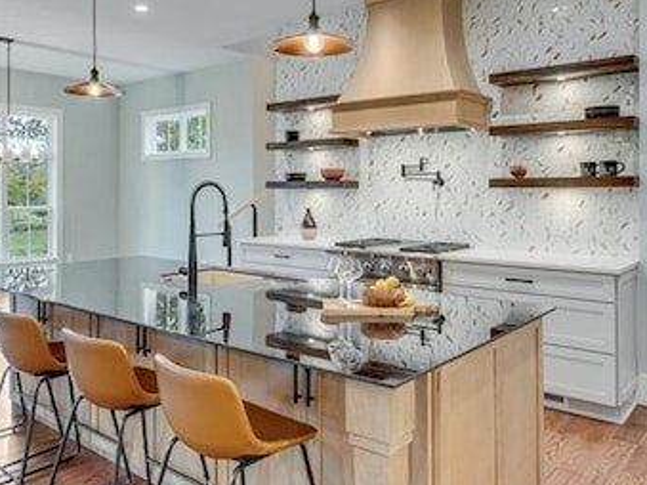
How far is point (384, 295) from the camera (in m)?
2.301
